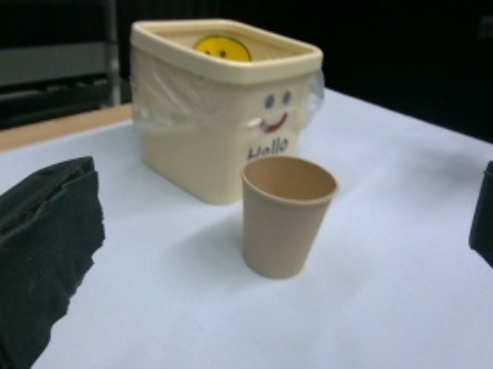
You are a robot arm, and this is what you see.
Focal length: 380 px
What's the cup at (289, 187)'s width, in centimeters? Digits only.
6.1

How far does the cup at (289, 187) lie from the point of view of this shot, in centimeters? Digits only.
33.2

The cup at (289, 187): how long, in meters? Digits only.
0.099

